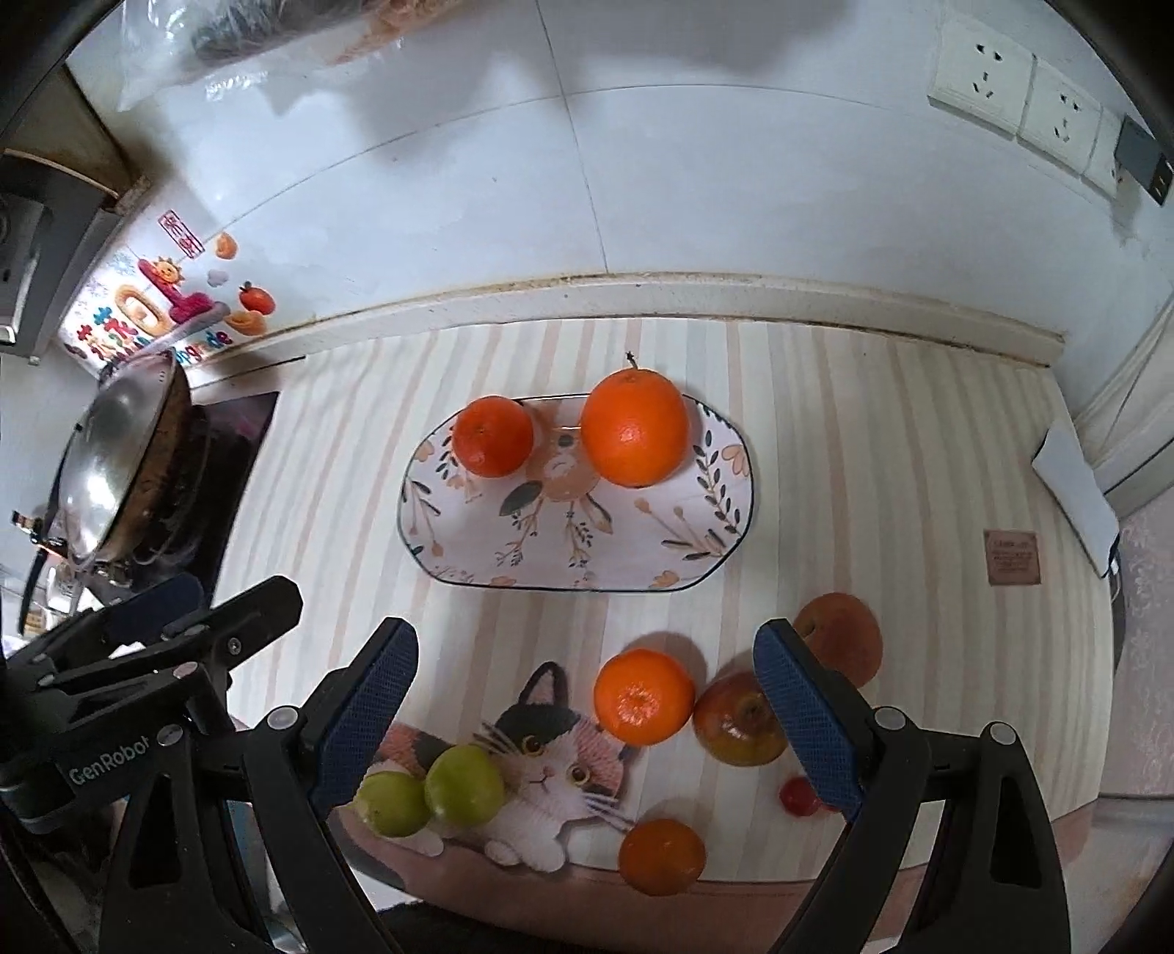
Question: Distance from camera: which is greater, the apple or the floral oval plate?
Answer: The floral oval plate is further away.

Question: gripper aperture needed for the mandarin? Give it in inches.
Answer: About 2.5in, judging by the image.

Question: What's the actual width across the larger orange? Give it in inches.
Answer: It measures about 3.1in.

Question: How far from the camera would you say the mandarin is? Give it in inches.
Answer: Somewhere near 13.1in.

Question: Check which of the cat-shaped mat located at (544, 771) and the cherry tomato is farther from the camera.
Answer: The cat-shaped mat is deeper.

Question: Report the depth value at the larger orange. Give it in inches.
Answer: Estimated at 11.3in.

